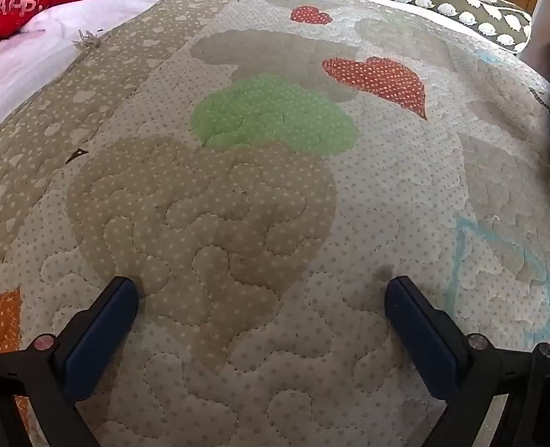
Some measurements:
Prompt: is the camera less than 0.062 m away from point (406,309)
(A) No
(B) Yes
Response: (A) No

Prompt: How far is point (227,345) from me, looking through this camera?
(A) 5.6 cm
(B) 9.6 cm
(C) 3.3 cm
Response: (B) 9.6 cm

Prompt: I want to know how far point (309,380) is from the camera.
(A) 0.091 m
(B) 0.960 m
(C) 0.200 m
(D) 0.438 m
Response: (A) 0.091 m

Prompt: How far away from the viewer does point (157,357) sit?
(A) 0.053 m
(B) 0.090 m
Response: (B) 0.090 m

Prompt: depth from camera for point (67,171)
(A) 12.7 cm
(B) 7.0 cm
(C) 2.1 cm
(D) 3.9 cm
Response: (A) 12.7 cm

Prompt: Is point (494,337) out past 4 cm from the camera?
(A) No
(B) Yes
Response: (B) Yes

